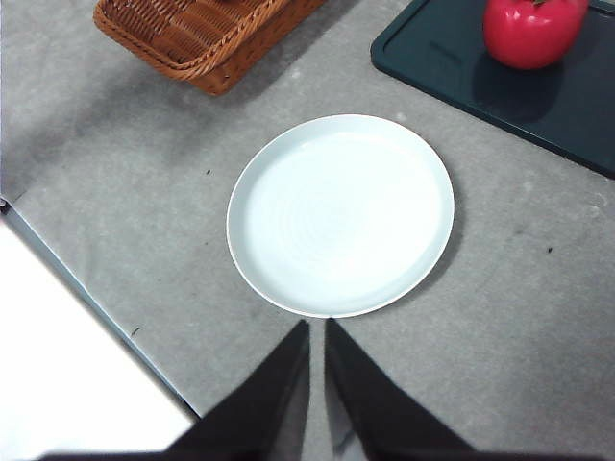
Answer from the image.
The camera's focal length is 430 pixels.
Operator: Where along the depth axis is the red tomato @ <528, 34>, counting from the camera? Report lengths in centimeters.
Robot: 34.2 centimeters or so.
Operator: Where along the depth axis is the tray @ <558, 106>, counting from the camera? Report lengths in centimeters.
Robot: 36.5 centimeters or so.
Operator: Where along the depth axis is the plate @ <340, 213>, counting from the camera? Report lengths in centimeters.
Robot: 36.5 centimeters or so.
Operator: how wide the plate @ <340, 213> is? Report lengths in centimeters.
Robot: It measures about 18.5 centimeters.
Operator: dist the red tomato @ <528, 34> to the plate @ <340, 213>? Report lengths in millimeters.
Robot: About 204 millimeters.
